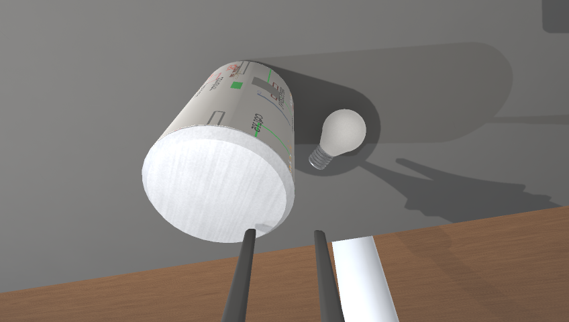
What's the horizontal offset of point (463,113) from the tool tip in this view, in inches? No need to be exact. 6 in to the right, more or less.
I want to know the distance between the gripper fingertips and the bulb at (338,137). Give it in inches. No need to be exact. That's about 4 in.
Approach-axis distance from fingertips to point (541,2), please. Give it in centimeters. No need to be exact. 12 cm from the fingertips.
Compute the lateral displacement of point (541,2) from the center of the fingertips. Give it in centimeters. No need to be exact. 16 cm to the right.
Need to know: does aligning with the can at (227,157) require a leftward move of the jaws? Yep.
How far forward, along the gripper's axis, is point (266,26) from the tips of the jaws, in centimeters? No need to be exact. Point (266,26): 12 cm.
